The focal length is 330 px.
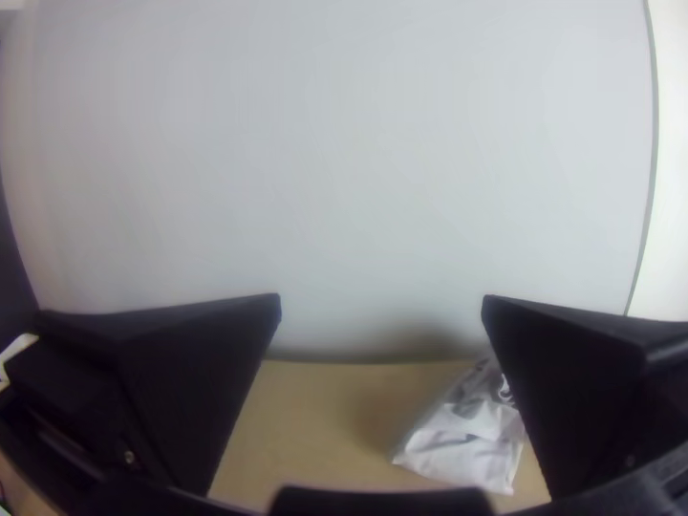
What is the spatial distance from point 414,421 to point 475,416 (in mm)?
136

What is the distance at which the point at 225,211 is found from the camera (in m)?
0.676

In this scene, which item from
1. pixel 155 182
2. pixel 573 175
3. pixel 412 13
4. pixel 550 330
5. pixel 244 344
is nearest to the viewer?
pixel 550 330

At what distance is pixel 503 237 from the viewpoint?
59.8 centimetres

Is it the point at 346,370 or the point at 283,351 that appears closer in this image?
the point at 346,370

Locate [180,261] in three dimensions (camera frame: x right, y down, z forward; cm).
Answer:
(-41.4, 1.8, 75.6)

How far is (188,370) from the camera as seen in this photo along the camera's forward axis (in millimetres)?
65

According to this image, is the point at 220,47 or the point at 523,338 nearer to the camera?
the point at 523,338

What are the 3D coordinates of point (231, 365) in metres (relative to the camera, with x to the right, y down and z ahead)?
(-0.030, 0.029, 0.081)

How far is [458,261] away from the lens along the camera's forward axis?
2.083ft

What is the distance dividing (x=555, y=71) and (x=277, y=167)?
574 millimetres

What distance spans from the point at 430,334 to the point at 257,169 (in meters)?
0.517

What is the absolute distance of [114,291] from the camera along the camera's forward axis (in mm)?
870

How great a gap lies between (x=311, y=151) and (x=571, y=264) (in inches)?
23.66

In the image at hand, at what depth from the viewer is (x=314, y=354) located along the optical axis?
2.609 feet

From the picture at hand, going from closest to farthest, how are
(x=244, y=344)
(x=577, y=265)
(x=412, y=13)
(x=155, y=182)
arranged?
(x=244, y=344) → (x=412, y=13) → (x=577, y=265) → (x=155, y=182)

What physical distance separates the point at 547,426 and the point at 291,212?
0.622m

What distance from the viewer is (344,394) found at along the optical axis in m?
0.558

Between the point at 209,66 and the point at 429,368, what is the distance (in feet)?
2.429

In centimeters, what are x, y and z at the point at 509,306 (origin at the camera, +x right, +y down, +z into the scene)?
(4.7, 1.5, 8.6)

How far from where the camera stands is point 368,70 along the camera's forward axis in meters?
0.511

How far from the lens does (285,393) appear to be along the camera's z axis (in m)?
0.575

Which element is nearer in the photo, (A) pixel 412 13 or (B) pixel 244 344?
(B) pixel 244 344
